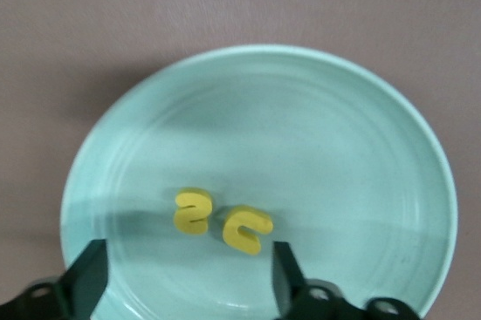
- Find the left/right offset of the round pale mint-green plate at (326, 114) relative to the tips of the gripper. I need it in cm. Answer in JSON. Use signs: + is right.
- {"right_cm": 6.9}
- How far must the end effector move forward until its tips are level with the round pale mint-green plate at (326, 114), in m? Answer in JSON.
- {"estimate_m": 0.018}
